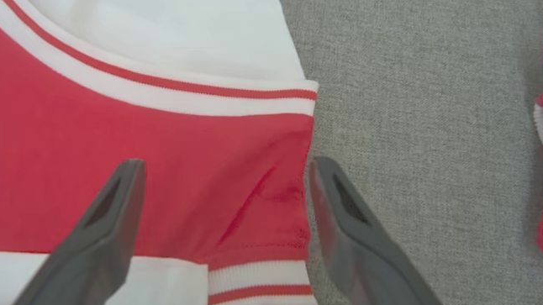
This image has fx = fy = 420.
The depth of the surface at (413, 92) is 18.6 cm.
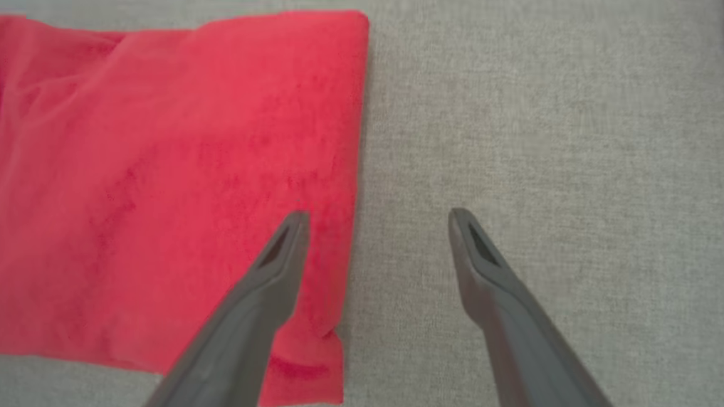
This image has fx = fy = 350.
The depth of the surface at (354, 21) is 15.5 cm.
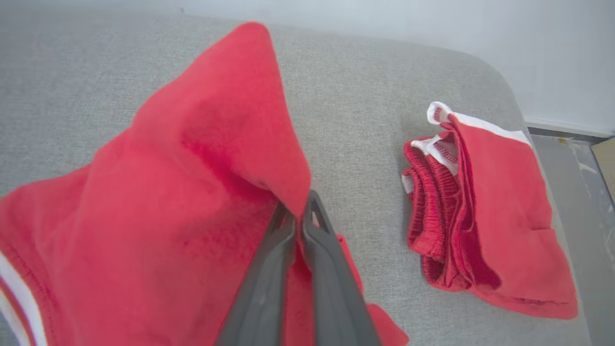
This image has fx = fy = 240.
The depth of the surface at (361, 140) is 22.4 cm.
